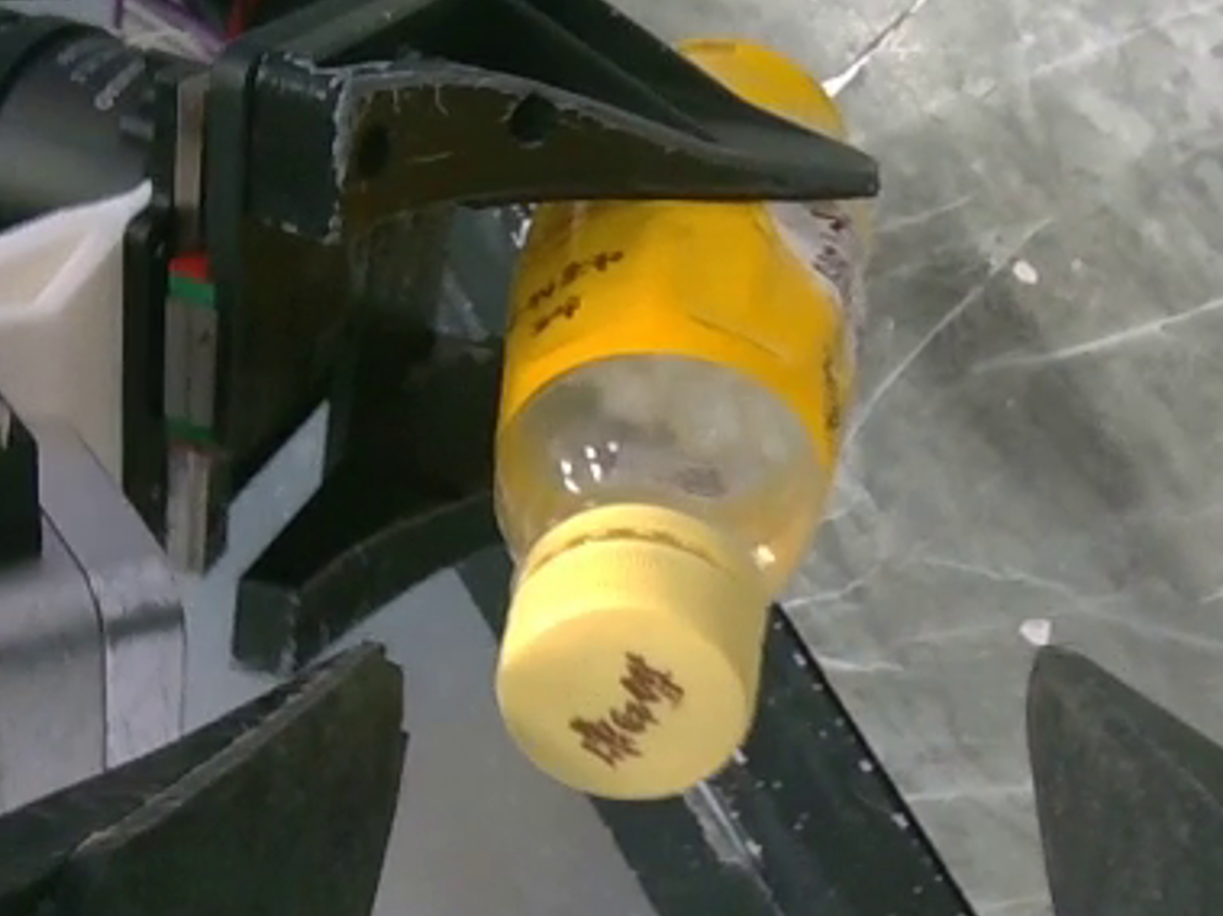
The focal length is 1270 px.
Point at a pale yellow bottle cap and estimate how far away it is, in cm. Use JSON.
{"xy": [630, 646], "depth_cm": 13.8}
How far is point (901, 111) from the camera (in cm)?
38.3
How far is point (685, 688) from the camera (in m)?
0.139
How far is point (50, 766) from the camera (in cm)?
14.0
